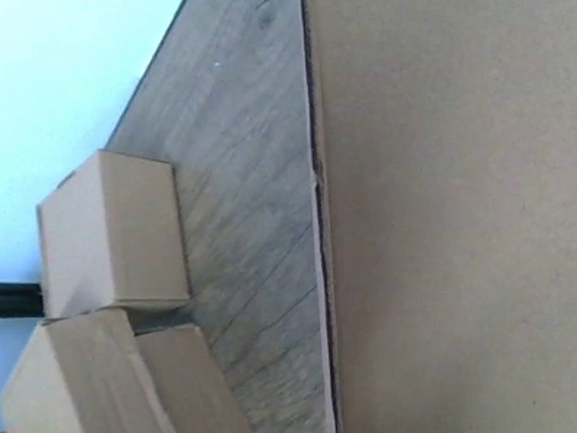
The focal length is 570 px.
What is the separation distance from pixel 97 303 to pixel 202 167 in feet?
0.40

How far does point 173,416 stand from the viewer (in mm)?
350

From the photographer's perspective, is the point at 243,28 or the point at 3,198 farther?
the point at 3,198

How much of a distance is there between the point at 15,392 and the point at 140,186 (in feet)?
0.54

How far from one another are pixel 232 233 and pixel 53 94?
0.23m

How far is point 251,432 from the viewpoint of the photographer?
0.37 m

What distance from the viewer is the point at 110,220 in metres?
0.40

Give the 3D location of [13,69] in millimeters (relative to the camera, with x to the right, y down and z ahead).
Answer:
(-217, -115, 483)

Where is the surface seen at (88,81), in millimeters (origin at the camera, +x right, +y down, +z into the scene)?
(-171, -115, 519)

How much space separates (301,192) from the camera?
0.36 meters

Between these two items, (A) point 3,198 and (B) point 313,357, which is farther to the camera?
(A) point 3,198

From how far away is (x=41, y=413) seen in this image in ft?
1.16

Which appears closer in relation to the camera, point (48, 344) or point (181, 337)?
point (48, 344)

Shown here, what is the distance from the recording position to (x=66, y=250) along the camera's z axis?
44.0 cm

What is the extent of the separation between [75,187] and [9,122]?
0.409ft

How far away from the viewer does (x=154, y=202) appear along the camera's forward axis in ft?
1.43

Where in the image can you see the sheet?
(563,283)

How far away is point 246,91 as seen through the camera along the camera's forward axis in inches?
16.04
